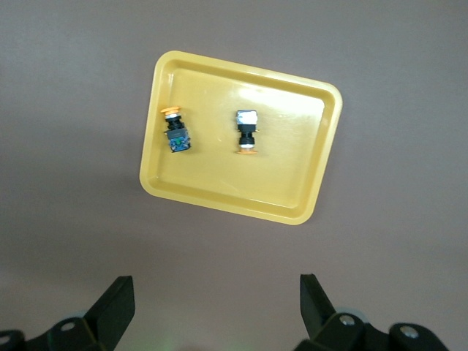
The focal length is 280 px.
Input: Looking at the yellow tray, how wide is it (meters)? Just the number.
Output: 0.328
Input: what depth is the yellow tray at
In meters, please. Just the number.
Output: 0.550
